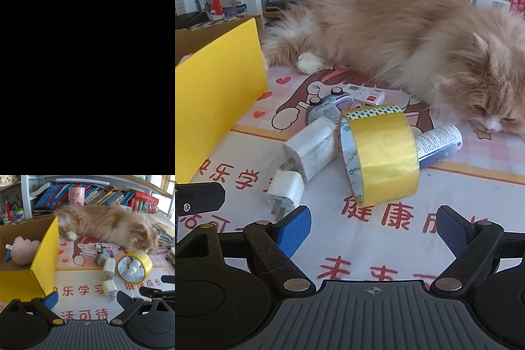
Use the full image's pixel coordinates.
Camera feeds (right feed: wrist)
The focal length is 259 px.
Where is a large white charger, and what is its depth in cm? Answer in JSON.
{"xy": [313, 150], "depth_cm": 22.9}
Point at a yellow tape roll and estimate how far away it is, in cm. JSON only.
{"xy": [382, 154], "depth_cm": 17.4}
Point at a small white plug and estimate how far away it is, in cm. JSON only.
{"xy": [285, 190], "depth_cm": 20.7}
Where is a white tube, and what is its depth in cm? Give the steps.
Pixel: (439, 143)
Endpoints: (432, 130), (443, 158)
Size in pixels = √((443 − 432)² + (158 − 130)²) = 30 px
Actual size ≈ 3.1 cm
Depth = focal length × actual size / size in pixels = 259 × 3.1 / 30 = 26.8 cm
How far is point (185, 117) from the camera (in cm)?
21.9
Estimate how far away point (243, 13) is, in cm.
64.6
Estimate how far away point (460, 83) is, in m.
0.271
